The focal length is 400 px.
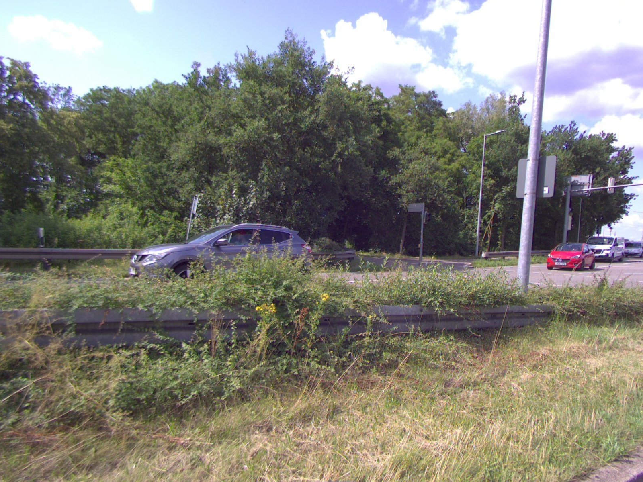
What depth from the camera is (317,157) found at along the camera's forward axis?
18283 millimetres

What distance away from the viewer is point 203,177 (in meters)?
20.9

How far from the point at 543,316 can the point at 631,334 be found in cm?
117

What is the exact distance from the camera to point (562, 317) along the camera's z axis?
5.89 meters

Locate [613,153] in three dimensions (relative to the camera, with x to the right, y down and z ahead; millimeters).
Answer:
(32957, -9523, 43253)

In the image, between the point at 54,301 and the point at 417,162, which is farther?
the point at 417,162

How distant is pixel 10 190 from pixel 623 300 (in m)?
34.4

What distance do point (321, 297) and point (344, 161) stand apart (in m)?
16.4

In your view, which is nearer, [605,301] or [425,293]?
[425,293]

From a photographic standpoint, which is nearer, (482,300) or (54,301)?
(54,301)

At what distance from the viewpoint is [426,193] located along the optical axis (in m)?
24.9

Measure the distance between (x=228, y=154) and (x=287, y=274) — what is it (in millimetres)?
14444

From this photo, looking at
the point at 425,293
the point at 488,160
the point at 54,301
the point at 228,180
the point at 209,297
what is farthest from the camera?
the point at 488,160

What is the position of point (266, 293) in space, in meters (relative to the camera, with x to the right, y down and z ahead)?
(-0.49, 0.45, 3.58)

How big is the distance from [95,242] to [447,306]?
1370 centimetres

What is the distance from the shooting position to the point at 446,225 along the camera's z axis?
27979 mm

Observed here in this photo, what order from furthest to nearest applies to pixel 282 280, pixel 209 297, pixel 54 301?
pixel 282 280 → pixel 209 297 → pixel 54 301

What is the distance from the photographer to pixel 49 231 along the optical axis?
537 inches

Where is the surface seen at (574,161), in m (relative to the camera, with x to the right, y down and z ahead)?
(23.82, -7.16, 36.20)

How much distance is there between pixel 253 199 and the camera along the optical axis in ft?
55.1

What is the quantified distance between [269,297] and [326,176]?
21.0 metres

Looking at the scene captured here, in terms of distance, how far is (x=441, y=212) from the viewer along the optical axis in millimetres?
27505

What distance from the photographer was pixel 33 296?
9.47 feet
